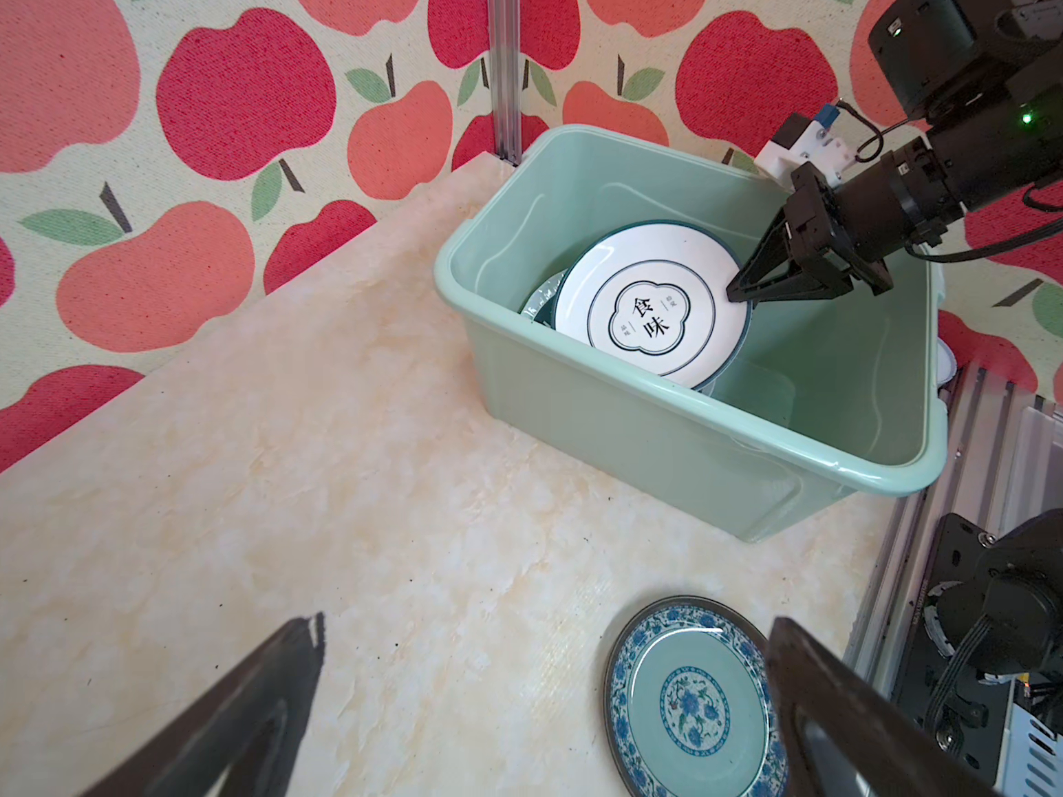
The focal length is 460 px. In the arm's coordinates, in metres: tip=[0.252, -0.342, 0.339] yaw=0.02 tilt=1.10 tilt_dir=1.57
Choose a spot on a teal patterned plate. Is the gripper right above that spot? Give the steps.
Teal patterned plate: at (690, 715)
Where the gripper would land: (528, 713)
Gap right in the picture ≈ 0.125 m
Gap up in the picture ≈ -0.002 m
Picture right, in the arm's axes = (cos(yaw), sin(yaw)) = (cos(0.02), sin(0.02)) = (1.000, 0.020)
Picture up, in the arm's axes = (-sin(yaw), cos(yaw)) = (-0.020, 1.000)
Move = gap right × picture right + gap up × picture up = 0.125 × (1.000, 0.020) + (-0.002) × (-0.020, 1.000) = (0.125, 0.001) m
New position = tip + move = (0.252, -0.342) + (0.125, 0.001) = (0.377, -0.341) m
Distance to move = √(0.125² + 0.001²) = 0.125 m
Lined up (within 0.02 m)? 0.125 ≥ 0.02, so no
